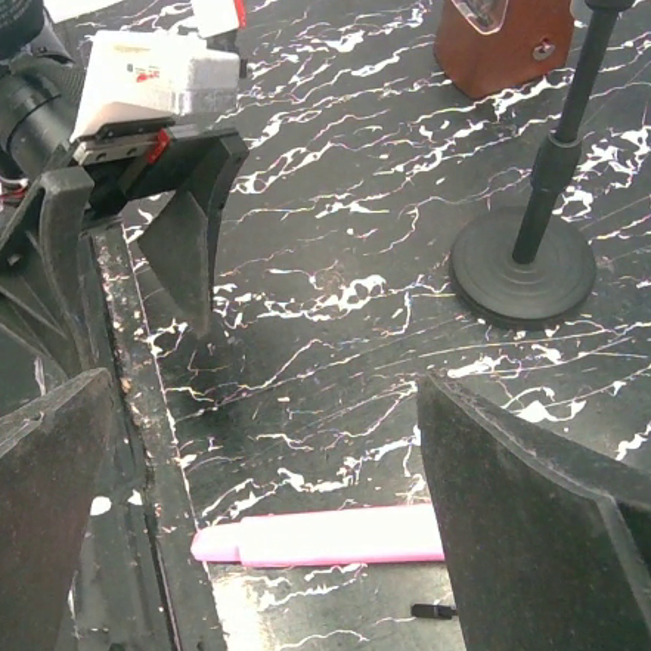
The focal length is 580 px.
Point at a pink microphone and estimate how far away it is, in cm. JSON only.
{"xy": [334, 536], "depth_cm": 36.5}
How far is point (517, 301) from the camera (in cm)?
43.6
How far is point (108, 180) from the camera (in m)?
0.308
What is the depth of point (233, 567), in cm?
39.6
